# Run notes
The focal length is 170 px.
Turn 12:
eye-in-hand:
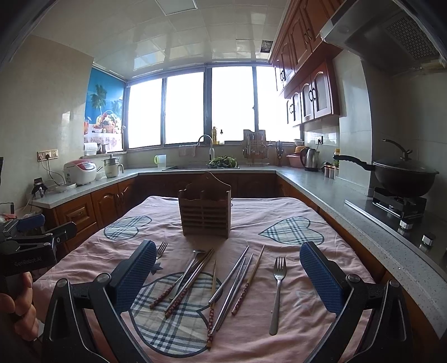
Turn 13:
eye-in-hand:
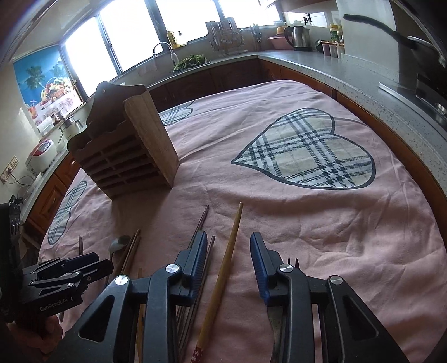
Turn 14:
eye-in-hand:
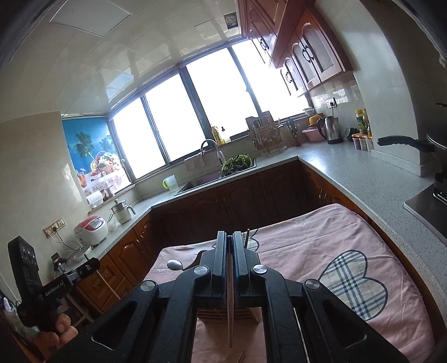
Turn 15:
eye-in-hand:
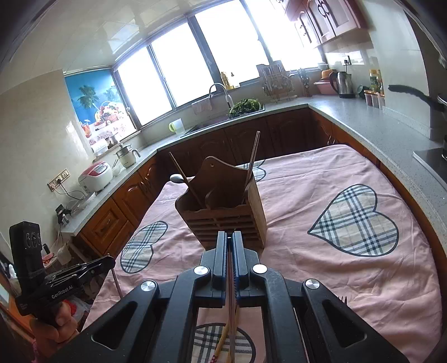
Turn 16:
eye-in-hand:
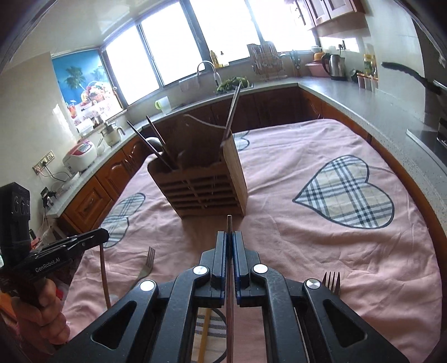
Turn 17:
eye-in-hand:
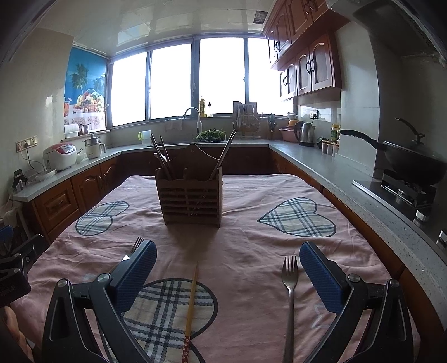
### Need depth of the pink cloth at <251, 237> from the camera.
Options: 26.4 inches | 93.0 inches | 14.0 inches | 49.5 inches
14.0 inches

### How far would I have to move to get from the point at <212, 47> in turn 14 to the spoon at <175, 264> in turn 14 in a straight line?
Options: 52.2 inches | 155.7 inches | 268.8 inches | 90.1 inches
90.1 inches

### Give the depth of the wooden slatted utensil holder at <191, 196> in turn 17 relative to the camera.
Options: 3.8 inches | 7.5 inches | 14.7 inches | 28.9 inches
14.7 inches

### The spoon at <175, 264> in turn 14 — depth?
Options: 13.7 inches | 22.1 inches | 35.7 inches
13.7 inches

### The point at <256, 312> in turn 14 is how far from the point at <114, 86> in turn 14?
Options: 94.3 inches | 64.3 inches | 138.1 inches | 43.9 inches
94.3 inches

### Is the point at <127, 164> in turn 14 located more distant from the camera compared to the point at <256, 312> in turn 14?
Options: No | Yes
Yes

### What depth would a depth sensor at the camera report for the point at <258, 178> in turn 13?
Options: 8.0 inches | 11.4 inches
8.0 inches

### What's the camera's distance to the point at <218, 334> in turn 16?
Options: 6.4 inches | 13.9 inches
6.4 inches

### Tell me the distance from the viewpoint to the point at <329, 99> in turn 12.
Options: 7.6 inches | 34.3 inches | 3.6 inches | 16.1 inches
34.3 inches

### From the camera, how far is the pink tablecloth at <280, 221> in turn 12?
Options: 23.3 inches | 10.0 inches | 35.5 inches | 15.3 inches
23.3 inches

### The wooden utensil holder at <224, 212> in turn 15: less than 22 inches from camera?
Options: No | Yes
Yes

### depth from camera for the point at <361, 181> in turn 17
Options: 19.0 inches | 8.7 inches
19.0 inches

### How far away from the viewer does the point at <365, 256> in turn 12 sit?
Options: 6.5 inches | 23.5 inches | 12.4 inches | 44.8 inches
12.4 inches

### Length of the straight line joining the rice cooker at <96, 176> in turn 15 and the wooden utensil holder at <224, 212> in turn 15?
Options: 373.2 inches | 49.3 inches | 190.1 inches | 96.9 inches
49.3 inches

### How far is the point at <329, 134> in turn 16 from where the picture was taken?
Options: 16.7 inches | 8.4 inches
16.7 inches

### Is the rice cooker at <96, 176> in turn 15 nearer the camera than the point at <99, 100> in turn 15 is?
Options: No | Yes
Yes

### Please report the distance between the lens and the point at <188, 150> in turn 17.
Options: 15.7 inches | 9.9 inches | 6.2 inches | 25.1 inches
15.7 inches

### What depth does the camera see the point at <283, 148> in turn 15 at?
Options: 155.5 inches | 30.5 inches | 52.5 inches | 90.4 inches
52.5 inches

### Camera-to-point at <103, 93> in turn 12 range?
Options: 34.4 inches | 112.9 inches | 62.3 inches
62.3 inches

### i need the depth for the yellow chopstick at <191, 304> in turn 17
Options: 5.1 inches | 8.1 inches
8.1 inches

